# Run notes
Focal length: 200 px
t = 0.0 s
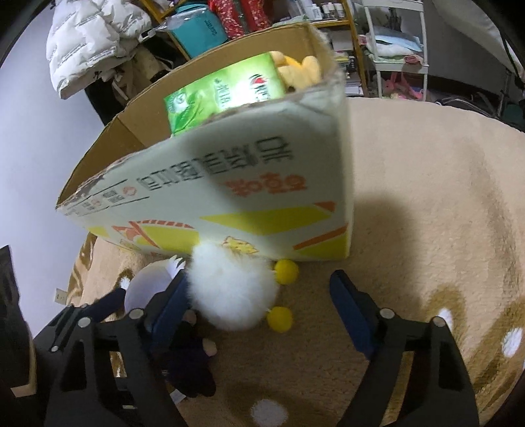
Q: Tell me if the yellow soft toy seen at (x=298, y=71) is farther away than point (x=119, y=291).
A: nope
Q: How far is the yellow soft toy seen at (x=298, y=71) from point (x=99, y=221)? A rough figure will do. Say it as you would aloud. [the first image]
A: one hundred eighty-five millimetres
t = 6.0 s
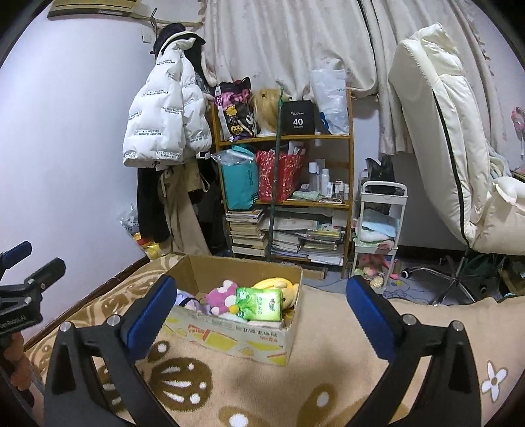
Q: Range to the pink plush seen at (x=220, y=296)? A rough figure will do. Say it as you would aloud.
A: three hundred seventy-five millimetres
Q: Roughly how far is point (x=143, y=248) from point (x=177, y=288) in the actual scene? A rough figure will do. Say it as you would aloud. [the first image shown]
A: ninety-seven millimetres
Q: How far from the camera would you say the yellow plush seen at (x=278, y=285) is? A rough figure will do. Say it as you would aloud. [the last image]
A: three hundred thirty-four millimetres
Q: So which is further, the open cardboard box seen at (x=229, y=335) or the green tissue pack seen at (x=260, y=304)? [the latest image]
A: the green tissue pack
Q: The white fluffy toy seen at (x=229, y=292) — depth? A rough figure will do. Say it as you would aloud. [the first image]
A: one hundred millimetres
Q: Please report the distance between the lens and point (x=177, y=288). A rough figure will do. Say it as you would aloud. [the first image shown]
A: ninety-two millimetres
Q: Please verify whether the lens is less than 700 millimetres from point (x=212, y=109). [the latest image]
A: nope
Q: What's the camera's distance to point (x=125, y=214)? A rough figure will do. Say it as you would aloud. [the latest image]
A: one thousand sixty-seven millimetres
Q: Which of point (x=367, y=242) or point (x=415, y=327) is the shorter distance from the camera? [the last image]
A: point (x=415, y=327)
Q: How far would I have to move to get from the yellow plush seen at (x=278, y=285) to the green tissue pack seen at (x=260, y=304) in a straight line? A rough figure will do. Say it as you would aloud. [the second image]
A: fifty-two millimetres
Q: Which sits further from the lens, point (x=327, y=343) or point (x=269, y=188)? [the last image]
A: point (x=269, y=188)
